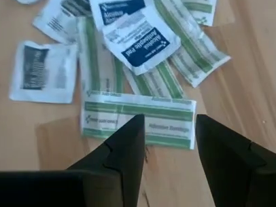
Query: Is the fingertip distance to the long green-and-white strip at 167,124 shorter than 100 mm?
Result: yes
